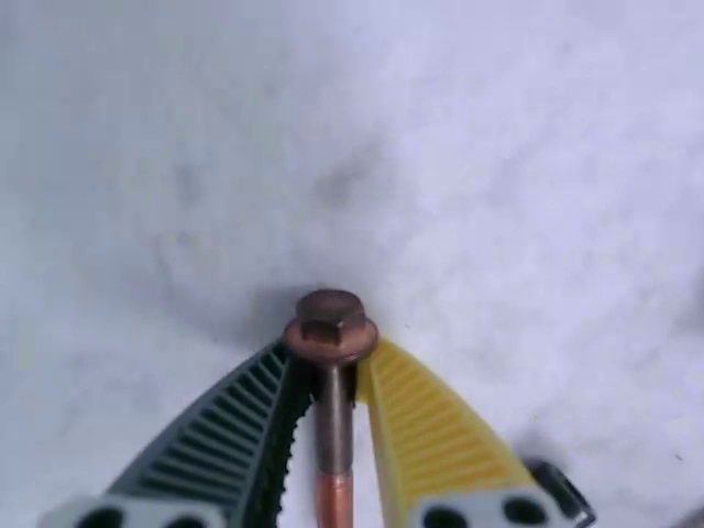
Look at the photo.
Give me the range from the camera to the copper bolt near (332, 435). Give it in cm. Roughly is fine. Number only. 12
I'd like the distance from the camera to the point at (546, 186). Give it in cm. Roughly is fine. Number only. 11
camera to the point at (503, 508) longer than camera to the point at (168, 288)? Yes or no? No
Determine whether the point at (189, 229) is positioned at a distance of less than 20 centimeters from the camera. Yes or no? Yes
